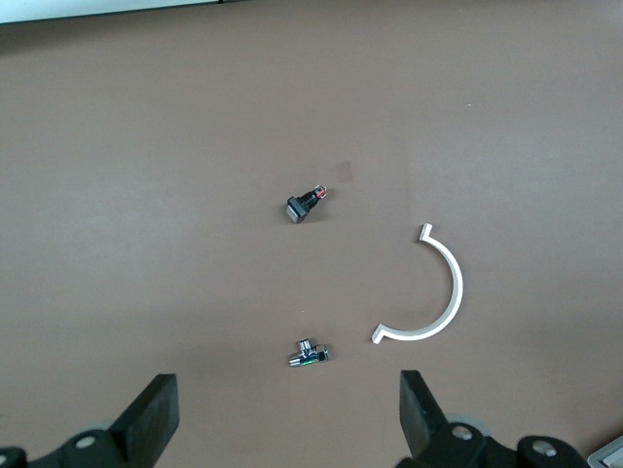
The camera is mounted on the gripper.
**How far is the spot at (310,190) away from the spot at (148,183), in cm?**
around 25.7 centimetres

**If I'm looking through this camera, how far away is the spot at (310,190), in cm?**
around 58.1 centimetres

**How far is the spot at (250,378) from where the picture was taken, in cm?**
around 58.8 centimetres

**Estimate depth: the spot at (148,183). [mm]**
around 595 millimetres

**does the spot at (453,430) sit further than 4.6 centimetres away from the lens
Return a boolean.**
true

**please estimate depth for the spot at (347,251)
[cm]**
around 57.9 centimetres

